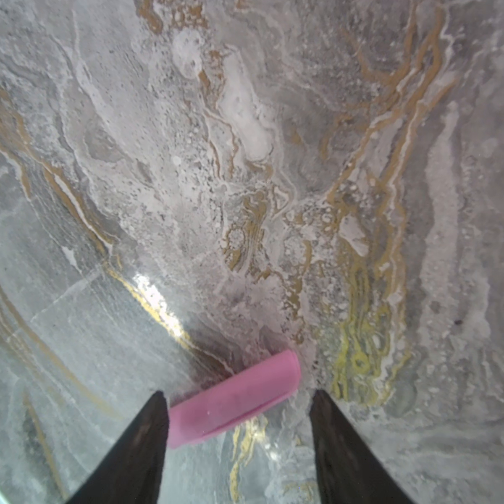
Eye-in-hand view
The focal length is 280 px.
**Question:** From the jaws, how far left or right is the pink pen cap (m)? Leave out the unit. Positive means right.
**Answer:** -0.005

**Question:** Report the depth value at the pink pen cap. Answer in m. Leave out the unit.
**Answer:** 0.108

